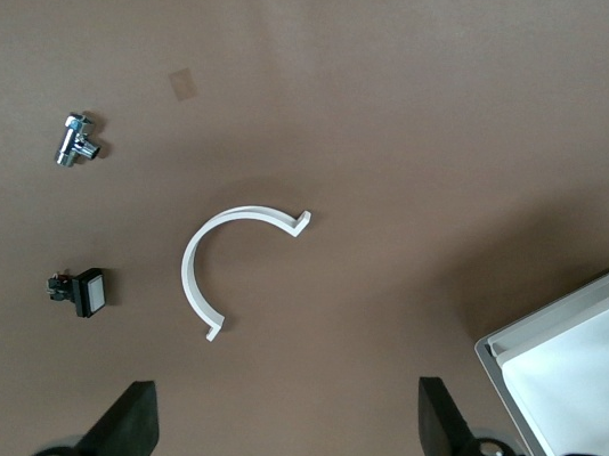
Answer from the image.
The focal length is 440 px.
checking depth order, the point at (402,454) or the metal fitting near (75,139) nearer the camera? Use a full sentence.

Comparing how far the point at (402,454) and the metal fitting near (75,139) are from the camera, the nearer is the metal fitting near (75,139).

